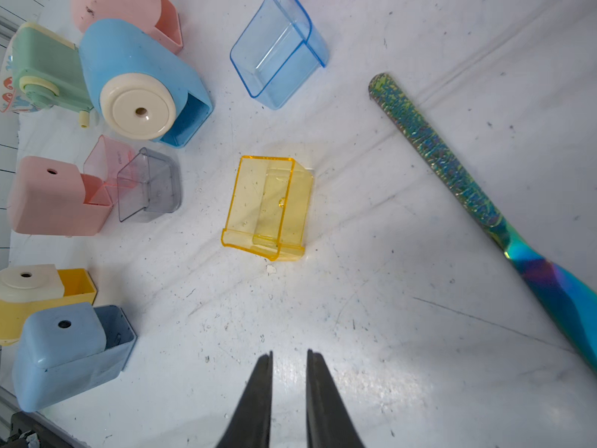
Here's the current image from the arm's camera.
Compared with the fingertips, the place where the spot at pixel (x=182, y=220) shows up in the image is higher.
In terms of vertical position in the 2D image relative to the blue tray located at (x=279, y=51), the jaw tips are further down.
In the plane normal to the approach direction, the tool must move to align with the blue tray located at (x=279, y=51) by 10 mm to the left and 114 mm up.
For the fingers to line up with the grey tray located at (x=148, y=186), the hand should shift 127 mm to the left.
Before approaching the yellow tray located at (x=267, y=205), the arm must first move 19 mm to the left and 12 mm up.
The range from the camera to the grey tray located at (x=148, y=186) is 224 mm.
